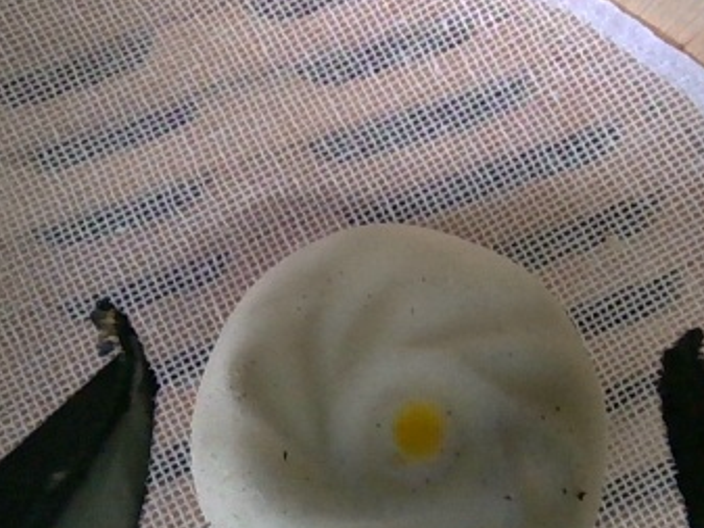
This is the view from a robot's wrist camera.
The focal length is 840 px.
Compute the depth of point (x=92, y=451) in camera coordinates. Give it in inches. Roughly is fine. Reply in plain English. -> Approximately 3 inches.
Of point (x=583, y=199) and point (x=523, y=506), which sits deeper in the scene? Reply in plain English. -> I'd go with point (x=583, y=199).
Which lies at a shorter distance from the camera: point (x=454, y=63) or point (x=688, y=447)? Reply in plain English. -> That's point (x=688, y=447).
